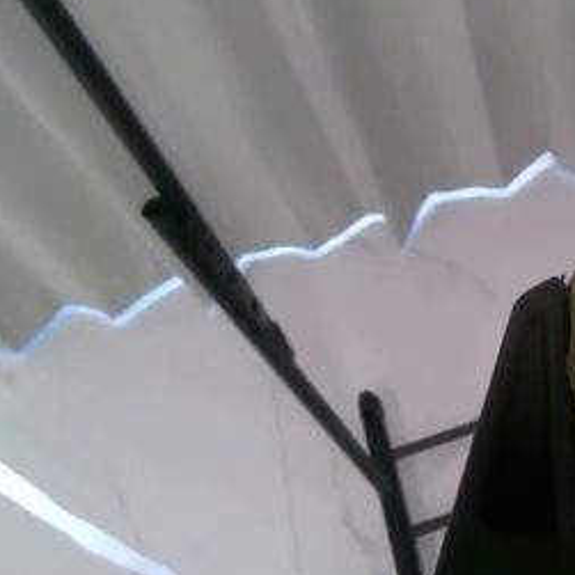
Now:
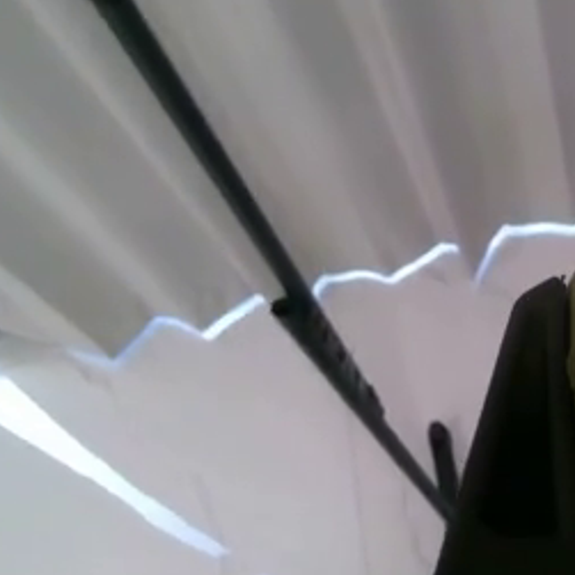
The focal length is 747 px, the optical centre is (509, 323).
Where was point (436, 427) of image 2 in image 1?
[366, 397]
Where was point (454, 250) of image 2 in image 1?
[382, 220]
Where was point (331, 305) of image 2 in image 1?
[254, 280]
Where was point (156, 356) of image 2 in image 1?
[66, 348]
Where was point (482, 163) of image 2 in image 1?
[403, 122]
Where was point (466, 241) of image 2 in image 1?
[393, 209]
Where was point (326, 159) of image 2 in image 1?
[235, 118]
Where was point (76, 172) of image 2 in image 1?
out of view
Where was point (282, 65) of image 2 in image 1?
[178, 10]
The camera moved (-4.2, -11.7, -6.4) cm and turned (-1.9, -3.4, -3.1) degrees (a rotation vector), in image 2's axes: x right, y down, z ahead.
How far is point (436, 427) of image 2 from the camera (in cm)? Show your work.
In image 1: (366, 397)
Lens distortion: small
Without the rotation = (366, 397) rotated by (1.9, 3.4, 3.1) degrees = (409, 365)
Disparity in y = 365 - 427 = -62 px
Pixels from centre = 365 - 323 = 42 px
Depth = (focal length * move down - pixels from centre * move ahead) / disparity = (747 * (-11.7) - 42 * (-6.4)) / (-62) = (-8739.9 - (-268.8)) / (-62) = -8471.1 / (-62) = 136.6 cm
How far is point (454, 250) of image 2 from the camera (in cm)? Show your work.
In image 1: (382, 220)
Lens distortion: small
Without the rotation = (382, 220) rotated by (1.9, 3.4, 3.1) degrees = (433, 190)
Disparity in y = 190 - 250 = -60 px
Pixels from centre = 190 - 323 = -133 px
Depth = (focal length * move down - pixels from centre * move ahead) / disparity = (747 * (-11.7) - (-133) * (-6.4)) / (-60) = (-8739.9 - 851.2) / (-60) = -9591.1 / (-60) = 159.9 cm
